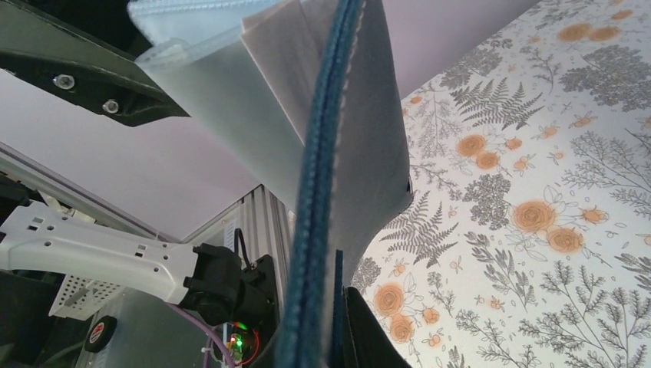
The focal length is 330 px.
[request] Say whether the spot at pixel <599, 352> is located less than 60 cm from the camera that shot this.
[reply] Yes
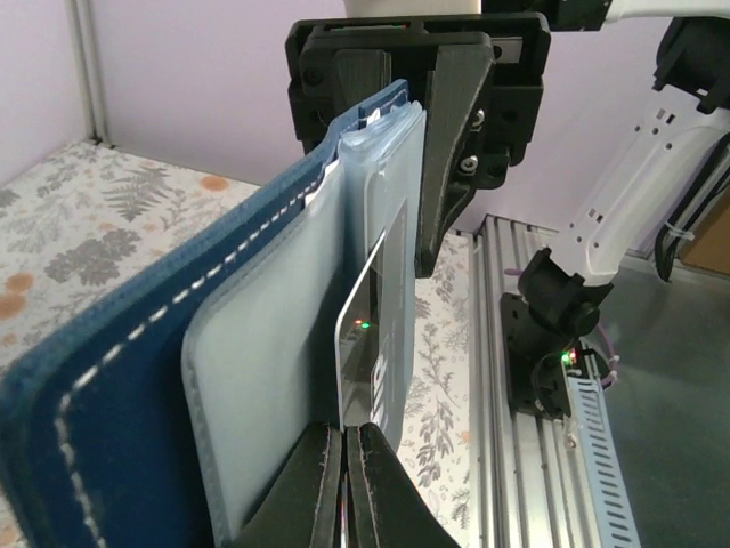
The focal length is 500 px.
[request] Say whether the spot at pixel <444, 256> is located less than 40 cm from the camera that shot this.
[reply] No
